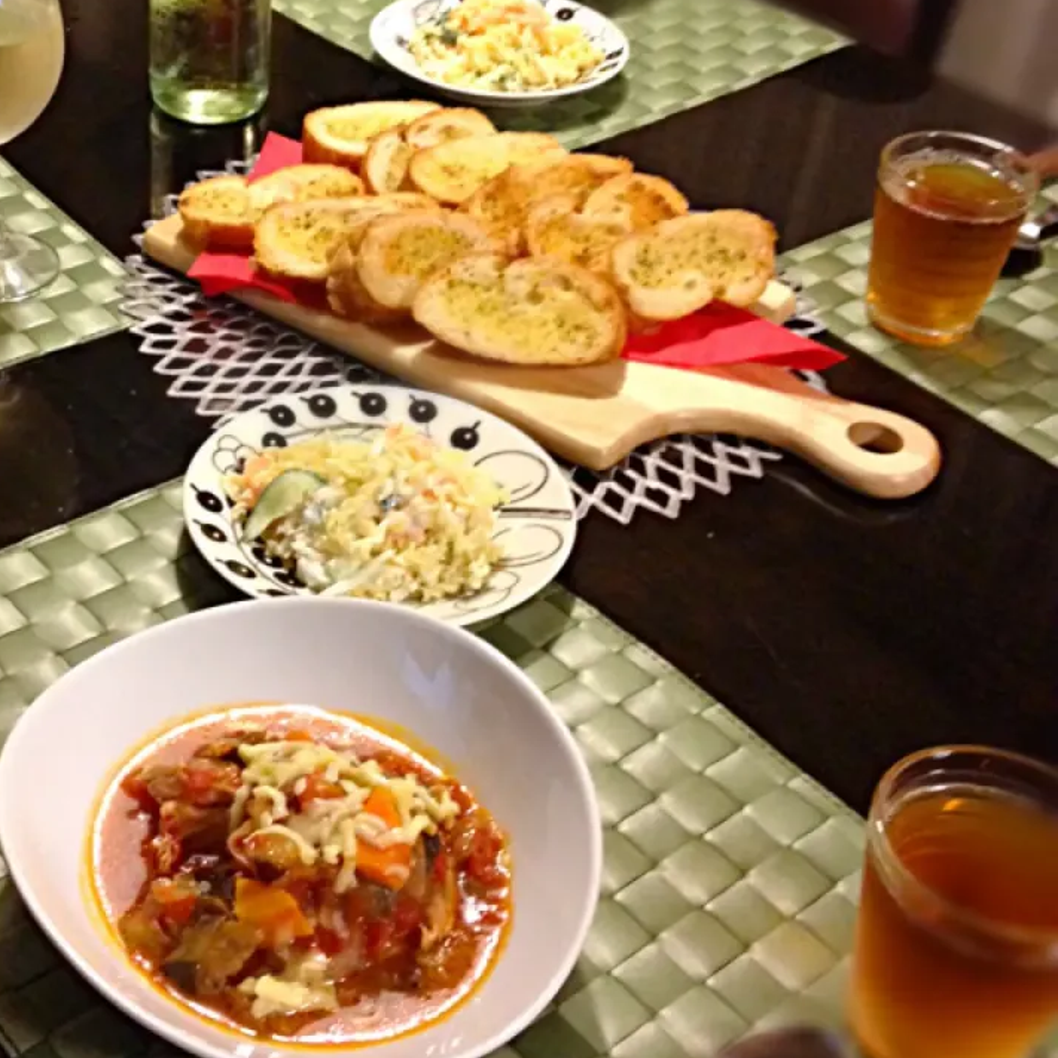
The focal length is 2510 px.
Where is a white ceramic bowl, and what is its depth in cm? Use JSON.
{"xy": [350, 680], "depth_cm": 98.1}
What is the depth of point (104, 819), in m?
0.932
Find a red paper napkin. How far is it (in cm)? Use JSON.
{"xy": [653, 345], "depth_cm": 120.2}
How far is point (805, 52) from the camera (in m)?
1.502
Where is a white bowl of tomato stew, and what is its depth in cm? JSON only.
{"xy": [322, 856], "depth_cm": 90.3}
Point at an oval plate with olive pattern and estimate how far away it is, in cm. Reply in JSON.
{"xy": [363, 418], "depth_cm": 113.0}
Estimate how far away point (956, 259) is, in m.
1.210
